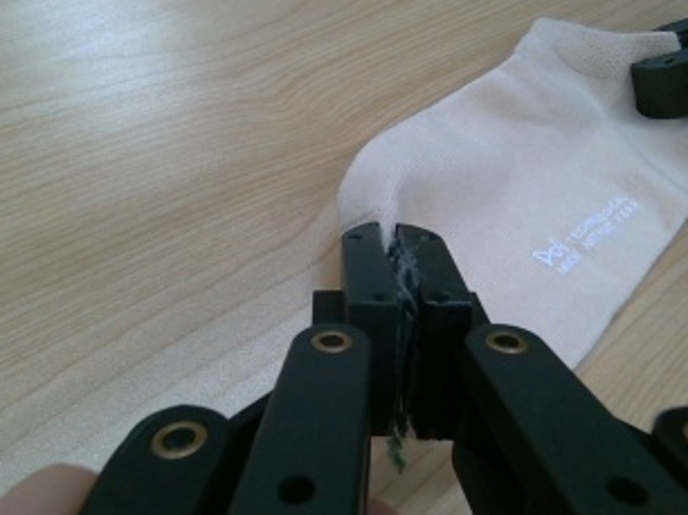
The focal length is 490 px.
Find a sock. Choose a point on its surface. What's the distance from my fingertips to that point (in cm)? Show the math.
Where the fingertips would meet: at (381, 291), depth ≈ 11.4 cm
Sock: at (556, 185), depth ≈ 16.0 cm
Forward = object depth − fingertip depth = 16.0 − 11.4 = 4.6 cm
Right of the fingertips ≈ 6.2 cm
Down from the fingertips ≈ -3.2 cm
Total distance = √(forward² + right² + down²) = √(4.6² + 6.2² + (-3.2)²) = 8.4 cm
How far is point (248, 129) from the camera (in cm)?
15.5
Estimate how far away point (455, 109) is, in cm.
16.1
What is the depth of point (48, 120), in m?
0.15
